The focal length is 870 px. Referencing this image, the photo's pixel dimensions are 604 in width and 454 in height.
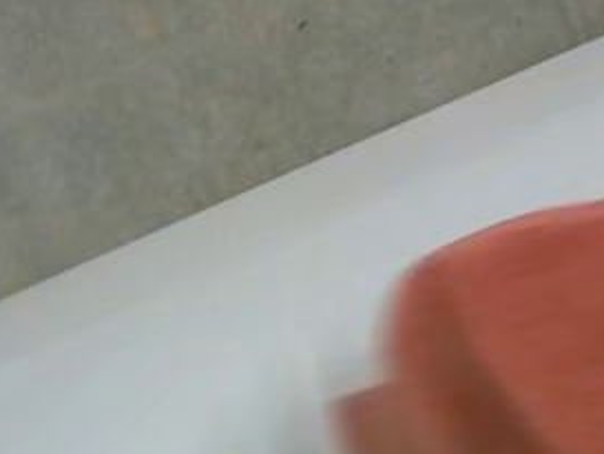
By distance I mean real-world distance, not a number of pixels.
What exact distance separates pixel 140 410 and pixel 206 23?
345 mm

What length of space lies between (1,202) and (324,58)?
25.8cm

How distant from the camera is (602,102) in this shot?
1.685ft

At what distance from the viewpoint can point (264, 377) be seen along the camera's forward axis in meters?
0.370

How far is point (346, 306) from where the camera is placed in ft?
1.314

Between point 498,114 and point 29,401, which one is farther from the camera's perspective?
point 498,114

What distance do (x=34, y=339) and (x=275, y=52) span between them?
0.265 meters

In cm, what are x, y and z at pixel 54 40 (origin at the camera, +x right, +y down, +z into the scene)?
(-17.3, -13.3, 64.9)

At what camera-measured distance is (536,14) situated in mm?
674

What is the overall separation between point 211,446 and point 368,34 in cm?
41.1

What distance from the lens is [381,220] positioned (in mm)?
491

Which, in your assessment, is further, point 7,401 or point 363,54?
point 363,54

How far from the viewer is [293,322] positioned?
1.349 feet

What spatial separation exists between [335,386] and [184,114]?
0.378 meters

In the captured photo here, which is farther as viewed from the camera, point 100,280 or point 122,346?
point 100,280

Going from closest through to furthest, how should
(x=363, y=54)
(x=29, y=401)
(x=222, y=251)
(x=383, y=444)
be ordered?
1. (x=383, y=444)
2. (x=29, y=401)
3. (x=222, y=251)
4. (x=363, y=54)

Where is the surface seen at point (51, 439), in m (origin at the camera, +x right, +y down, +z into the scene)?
(-0.107, 0.093, 0.409)

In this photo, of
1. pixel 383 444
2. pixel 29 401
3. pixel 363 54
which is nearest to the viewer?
pixel 383 444

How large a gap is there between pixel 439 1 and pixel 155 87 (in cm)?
22.4

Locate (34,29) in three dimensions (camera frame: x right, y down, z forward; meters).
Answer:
(-0.185, -0.140, 0.646)

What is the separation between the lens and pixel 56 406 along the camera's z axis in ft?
1.458

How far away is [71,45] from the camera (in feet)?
2.136

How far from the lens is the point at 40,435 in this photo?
42.1 cm
